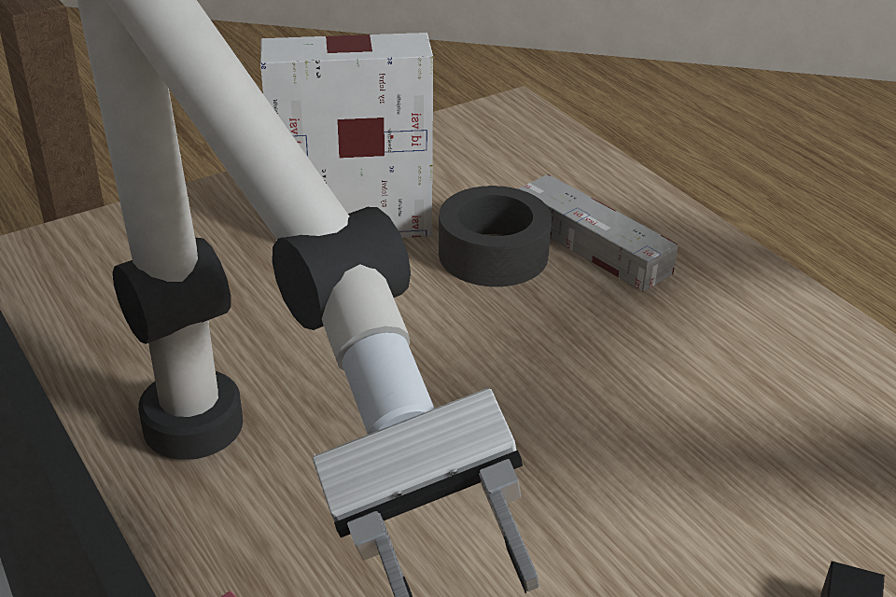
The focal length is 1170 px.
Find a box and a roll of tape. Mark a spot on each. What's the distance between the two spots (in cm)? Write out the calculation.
Box: at (605, 235), depth ≈ 116.0 cm
Roll of tape: at (494, 252), depth ≈ 112.7 cm
Offset across the image ≈ 11.3 cm
Depth offset = 116.0 - 112.7 = 3.3 cm
Total distance = √(offset across the image² + depth offset²) = √(11.3² + 3.3²) = 11.8 cm
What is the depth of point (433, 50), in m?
3.430
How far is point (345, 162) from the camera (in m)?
1.156
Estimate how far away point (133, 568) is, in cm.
59.4
